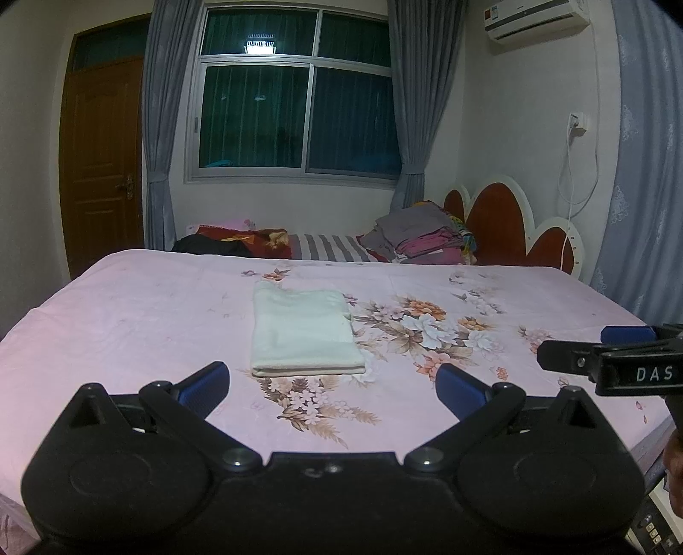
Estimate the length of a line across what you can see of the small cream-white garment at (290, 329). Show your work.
Physical size ≈ 14.2 cm
Edges: (254, 328), (352, 331)
Apparent size = sqrt((352 - 254)^2 + (331 - 328)^2) = 98 px
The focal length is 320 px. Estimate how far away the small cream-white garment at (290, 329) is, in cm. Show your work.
Depth = focal length * physical size / apparent size = 320 * 14.2 / 98 = 46.4 cm
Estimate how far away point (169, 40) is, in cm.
138.8
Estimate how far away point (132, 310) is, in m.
0.558
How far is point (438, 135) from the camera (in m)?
2.108
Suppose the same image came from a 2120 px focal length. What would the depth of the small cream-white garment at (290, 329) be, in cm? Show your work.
Depth = focal length * physical size / apparent size = 2120 * 14.2 / 98 = 307.2 cm
